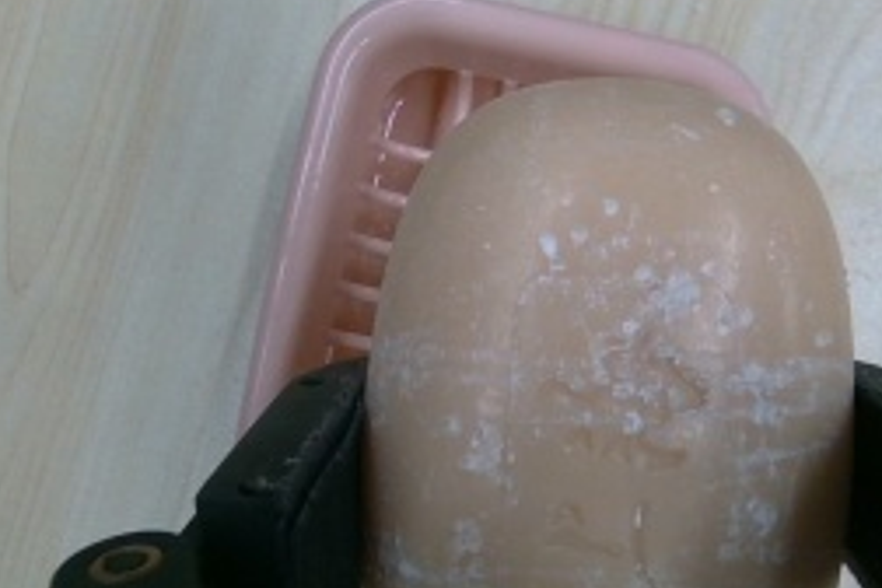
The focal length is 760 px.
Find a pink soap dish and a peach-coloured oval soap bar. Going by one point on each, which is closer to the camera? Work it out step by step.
Pink soap dish: at (432, 50), depth ≈ 14.2 cm
Peach-coloured oval soap bar: at (610, 376), depth ≈ 7.5 cm
Depths: 7.5 < 14.2
Closer to the camera: peach-coloured oval soap bar
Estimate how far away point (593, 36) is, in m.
0.137
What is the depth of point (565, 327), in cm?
7.5
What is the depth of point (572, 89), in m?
0.084
